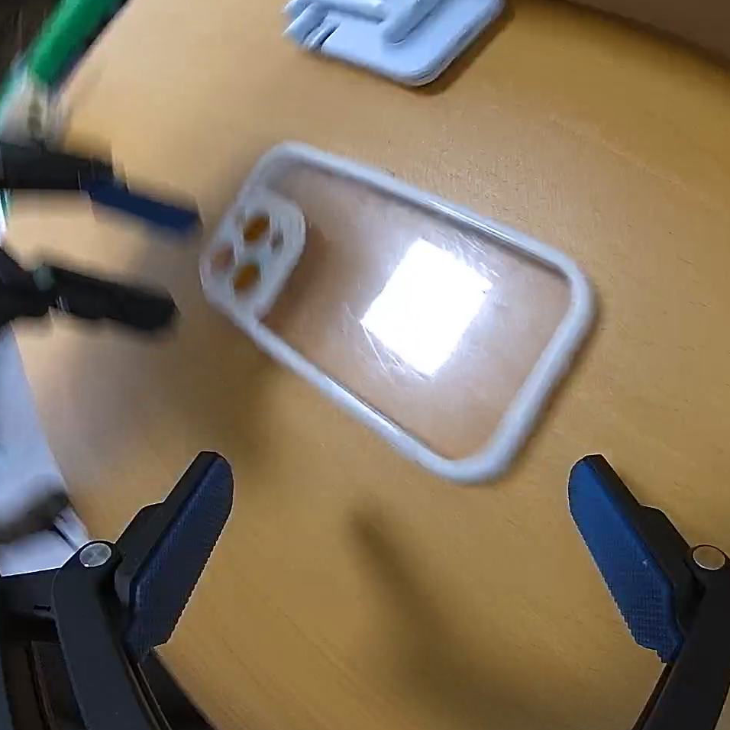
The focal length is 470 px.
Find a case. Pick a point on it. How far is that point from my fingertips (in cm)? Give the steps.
Where the fingertips would meet: pixel (402, 456), depth ≈ 12.9 cm
Case: pixel (405, 304), depth ≈ 13.9 cm
Forward = object depth − fingertip depth = 13.9 − 12.9 = 1.0 cm
Right of the fingertips ≈ 0.1 cm
Down from the fingertips ≈ -4.3 cm
Total distance = √(forward² + right² + down²) = √(1.0² + 0.1² + (-4.3)²) = 4.4 cm
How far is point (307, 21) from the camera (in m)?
0.18
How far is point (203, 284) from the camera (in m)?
0.17
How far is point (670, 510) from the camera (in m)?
0.09
